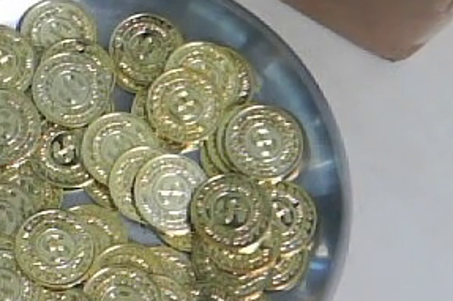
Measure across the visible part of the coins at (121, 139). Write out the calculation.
Real span ≈ 3.3 cm
Opposite edges: (83, 162), (147, 125)
Apparent span = sqrt((147 - 83)^2 + (162 - 125)^2) = 74 px
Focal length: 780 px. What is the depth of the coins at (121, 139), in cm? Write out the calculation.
Distance from the camera = focal length * real span / apparent span = 780 * 3.3 / 74 = 34.8 cm
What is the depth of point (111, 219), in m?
0.33
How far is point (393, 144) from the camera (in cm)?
35.5
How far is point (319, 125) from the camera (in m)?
0.34
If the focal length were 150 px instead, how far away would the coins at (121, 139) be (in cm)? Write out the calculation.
Distance from the camera = focal length * real span / apparent span = 150 * 3.3 / 74 = 6.7 cm
